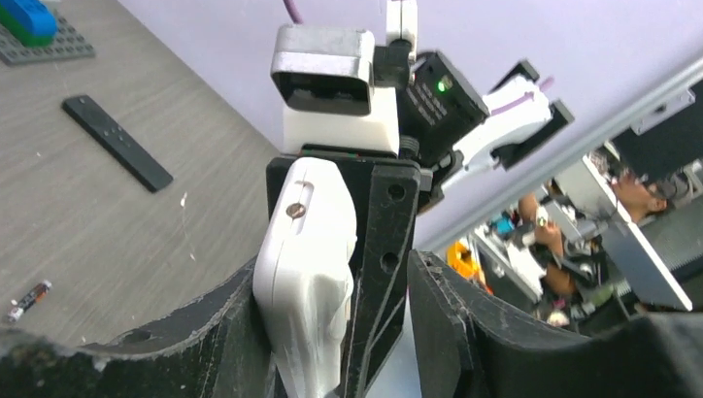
Input: How much further from the camera does the surface at [679, 117] appear to be than the slim black remote at [117, 144]? (Unit: centimetres)
Output: 31.6 centimeters
Input: From where this photo was taken, how far away is the surface at [57, 32]? (Unit: centimetres)
Output: 56.7 centimeters
Input: What's the depth to the surface at [360, 162]? (Unit: centimetres)
Output: 19.8 centimeters
Input: How far apart, point to point, are the slim black remote at [117, 144] and the surface at [649, 81]? (Unit: centimetres)
Output: 84.1 centimeters
